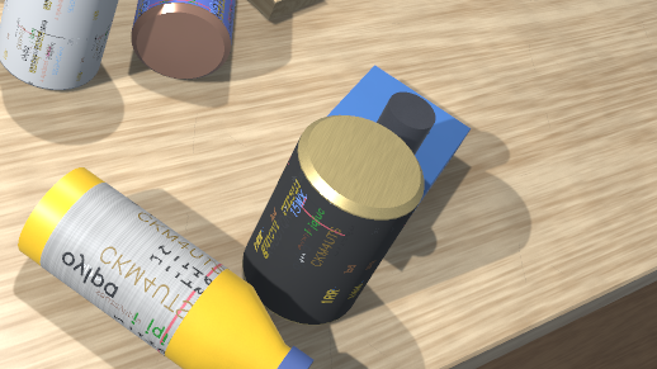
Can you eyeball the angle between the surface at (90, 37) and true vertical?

0°

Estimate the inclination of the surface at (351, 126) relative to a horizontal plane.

0°

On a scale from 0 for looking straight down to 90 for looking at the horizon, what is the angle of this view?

46°

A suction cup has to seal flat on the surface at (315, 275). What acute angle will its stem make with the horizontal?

0°

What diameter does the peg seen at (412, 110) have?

3.2 cm

